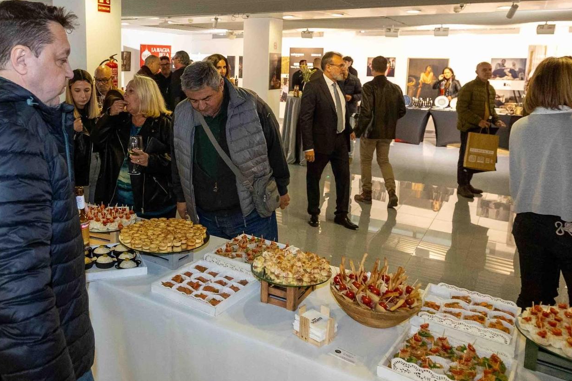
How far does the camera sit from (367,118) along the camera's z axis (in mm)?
6189

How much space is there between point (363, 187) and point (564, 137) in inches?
172

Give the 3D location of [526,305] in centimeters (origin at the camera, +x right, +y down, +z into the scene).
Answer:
(121, 58, 257)

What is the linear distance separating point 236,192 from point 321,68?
10.5ft

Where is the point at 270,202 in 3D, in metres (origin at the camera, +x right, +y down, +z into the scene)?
(-0.10, 0.07, 2.92)

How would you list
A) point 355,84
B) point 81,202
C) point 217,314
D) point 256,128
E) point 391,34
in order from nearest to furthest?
point 217,314, point 81,202, point 256,128, point 355,84, point 391,34

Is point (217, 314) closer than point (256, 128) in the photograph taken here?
Yes

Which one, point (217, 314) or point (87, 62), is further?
point (87, 62)

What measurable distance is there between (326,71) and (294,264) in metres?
3.79

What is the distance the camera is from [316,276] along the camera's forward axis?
6.26ft

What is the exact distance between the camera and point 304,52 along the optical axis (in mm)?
16151

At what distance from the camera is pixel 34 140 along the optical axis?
111 cm

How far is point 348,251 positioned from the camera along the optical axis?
473 cm

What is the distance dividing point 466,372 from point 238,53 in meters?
17.3

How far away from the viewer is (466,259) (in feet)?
15.4

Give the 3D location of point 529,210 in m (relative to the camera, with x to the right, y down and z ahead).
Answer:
(1.16, 0.09, 2.42)

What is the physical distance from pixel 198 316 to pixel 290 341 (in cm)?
37

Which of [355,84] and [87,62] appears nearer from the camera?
[87,62]

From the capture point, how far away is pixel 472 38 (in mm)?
13525

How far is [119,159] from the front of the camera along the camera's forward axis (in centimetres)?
343

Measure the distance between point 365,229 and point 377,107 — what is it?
166cm

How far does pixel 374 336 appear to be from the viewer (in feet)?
5.77

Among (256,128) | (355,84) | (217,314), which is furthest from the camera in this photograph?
(355,84)
